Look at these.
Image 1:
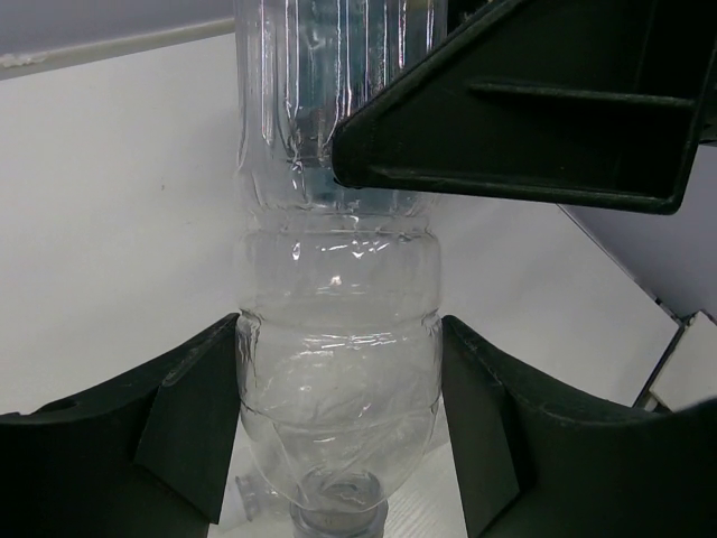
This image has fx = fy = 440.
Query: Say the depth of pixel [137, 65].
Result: Roughly 512 mm.
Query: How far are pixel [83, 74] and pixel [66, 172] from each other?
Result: Roughly 139 mm.
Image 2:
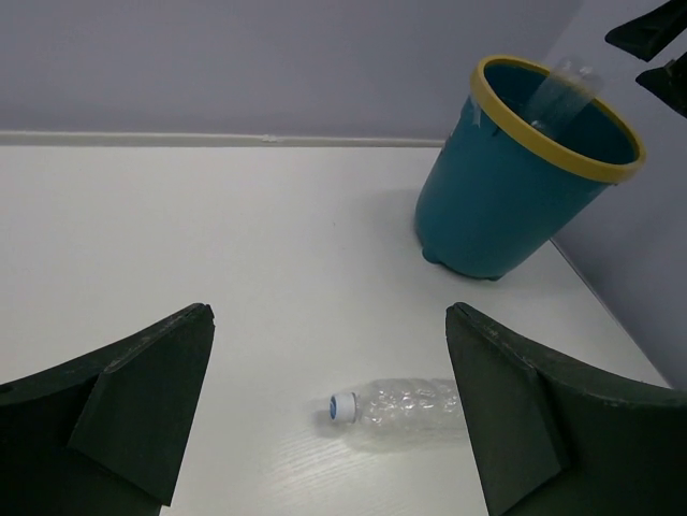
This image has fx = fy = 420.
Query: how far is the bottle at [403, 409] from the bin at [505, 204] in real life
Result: Roughly 290 mm.
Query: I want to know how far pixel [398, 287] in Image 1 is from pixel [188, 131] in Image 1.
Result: Roughly 438 mm.
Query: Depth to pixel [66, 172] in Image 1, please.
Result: Roughly 420 mm.
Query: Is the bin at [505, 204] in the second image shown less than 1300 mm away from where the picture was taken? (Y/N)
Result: Y.
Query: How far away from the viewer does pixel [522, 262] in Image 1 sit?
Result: Roughly 561 mm.
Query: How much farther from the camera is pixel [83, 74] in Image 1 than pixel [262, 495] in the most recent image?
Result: 73 mm.
